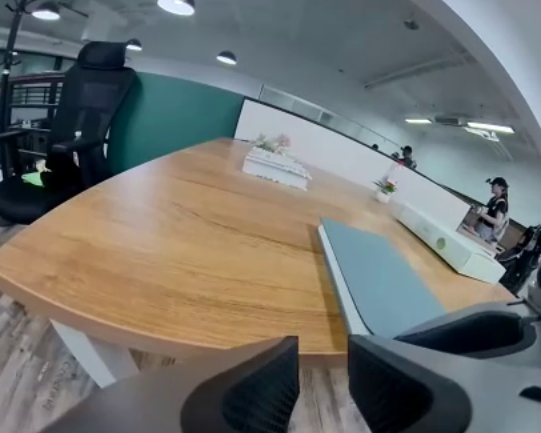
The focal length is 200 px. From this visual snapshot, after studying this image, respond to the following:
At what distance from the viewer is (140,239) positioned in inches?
7.18

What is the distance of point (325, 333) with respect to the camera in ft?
0.435

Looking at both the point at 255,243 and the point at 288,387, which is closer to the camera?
the point at 288,387

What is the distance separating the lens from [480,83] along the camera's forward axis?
6.945 ft

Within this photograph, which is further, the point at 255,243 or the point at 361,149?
the point at 361,149

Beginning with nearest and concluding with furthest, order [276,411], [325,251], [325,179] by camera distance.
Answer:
[276,411] → [325,251] → [325,179]

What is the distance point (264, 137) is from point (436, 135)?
20.686ft

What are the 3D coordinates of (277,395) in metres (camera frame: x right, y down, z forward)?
(-0.001, 0.079, 0.071)

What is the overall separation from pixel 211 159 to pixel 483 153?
19.730 ft

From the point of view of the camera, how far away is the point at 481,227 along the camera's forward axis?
163.7cm

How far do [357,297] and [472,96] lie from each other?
5330 mm

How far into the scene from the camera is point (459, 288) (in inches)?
9.77

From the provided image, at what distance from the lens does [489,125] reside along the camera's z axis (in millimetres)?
2449

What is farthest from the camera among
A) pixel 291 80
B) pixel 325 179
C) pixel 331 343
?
pixel 291 80

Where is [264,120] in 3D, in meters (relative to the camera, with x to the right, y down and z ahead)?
(-0.041, -0.462, 0.956)

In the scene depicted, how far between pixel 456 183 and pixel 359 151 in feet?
16.400

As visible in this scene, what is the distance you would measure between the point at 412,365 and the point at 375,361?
1.9cm

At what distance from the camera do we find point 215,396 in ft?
0.158

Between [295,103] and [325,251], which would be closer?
[325,251]

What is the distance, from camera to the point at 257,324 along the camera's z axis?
13.1 cm

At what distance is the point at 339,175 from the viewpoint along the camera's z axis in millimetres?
1047

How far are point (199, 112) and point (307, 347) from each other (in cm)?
112.6

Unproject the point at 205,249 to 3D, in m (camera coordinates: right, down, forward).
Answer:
(-0.063, 0.031, 0.195)
